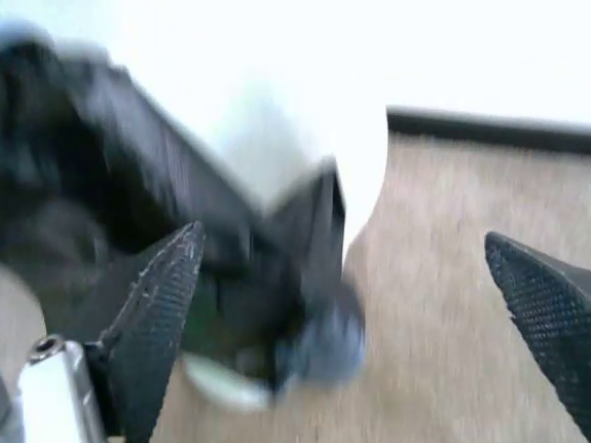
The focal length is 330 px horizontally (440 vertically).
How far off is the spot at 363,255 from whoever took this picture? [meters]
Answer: Approximately 0.554 m
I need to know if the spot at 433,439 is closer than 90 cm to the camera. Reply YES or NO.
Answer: YES
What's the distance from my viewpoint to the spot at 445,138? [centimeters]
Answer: Approximately 67.6 cm
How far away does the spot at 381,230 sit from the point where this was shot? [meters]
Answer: Approximately 0.578 m
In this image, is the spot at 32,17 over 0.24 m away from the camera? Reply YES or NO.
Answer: YES
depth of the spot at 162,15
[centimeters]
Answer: Approximately 56.9 cm
